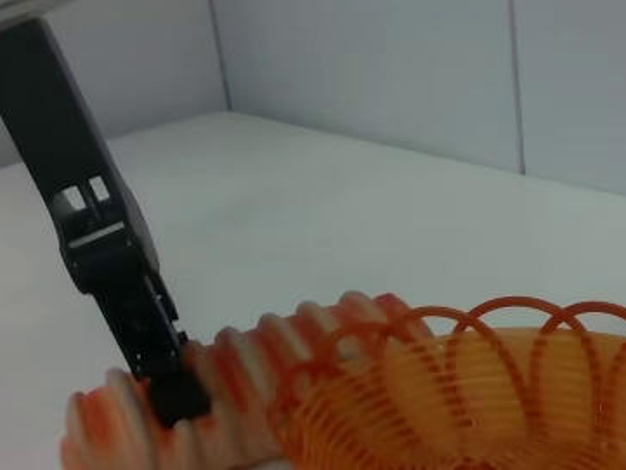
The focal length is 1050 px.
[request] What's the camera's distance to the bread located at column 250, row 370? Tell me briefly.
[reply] The camera is 39.6 cm from the bread located at column 250, row 370.
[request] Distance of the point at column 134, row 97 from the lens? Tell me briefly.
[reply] Approximately 100.8 cm.
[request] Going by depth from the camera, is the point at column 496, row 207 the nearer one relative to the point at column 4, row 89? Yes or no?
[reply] No
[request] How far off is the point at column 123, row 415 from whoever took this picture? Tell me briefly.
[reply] The camera is 38.1 cm from the point at column 123, row 415.
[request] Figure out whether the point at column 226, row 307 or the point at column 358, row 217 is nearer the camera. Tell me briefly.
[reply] Closer: the point at column 226, row 307
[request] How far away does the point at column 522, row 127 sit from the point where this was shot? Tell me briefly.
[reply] I'd say 68.6 cm.
